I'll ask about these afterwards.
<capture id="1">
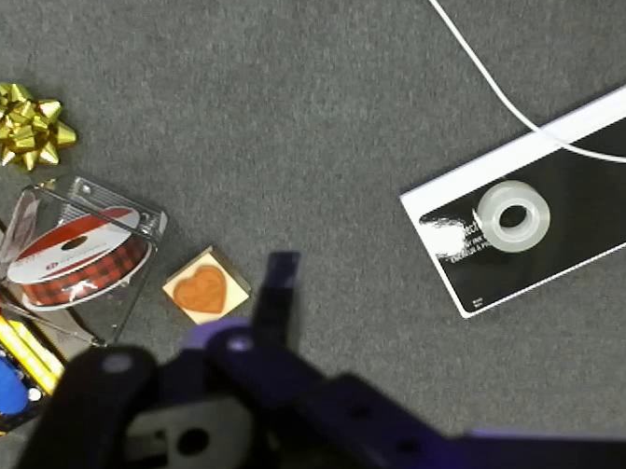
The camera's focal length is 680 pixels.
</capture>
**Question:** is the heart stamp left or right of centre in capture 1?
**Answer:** Left.

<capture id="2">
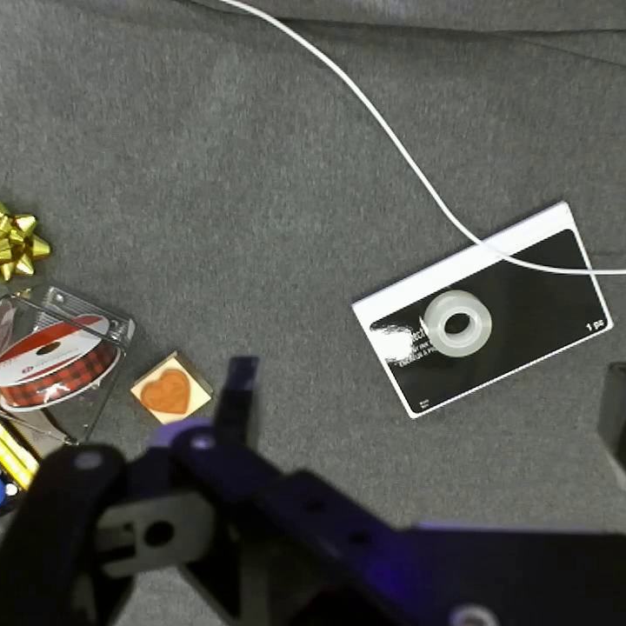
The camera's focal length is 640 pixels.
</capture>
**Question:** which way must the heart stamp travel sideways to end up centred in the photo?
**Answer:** Right.

